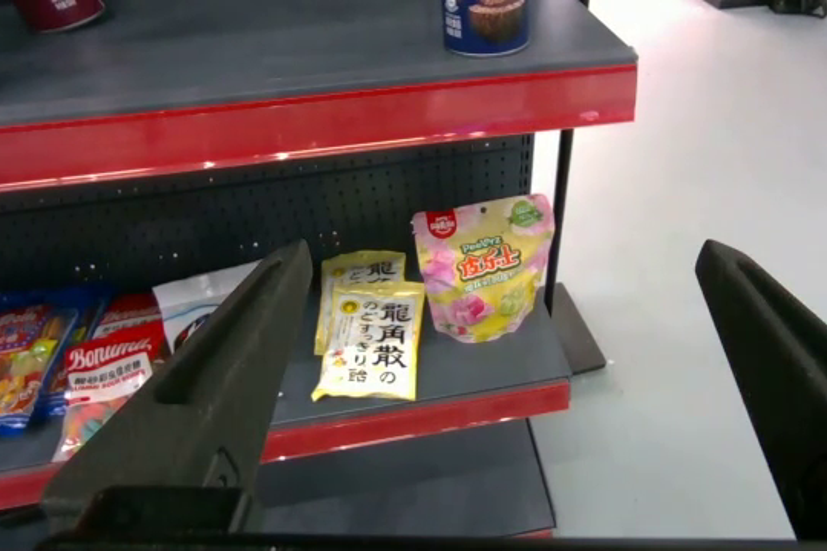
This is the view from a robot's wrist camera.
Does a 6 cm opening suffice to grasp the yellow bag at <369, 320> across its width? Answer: no
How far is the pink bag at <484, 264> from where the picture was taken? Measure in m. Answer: Approximately 0.655 m.
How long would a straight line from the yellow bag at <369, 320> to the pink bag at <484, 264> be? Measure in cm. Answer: It's about 19.4 cm.
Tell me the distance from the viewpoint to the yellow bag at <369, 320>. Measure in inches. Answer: 28.6 in or so.
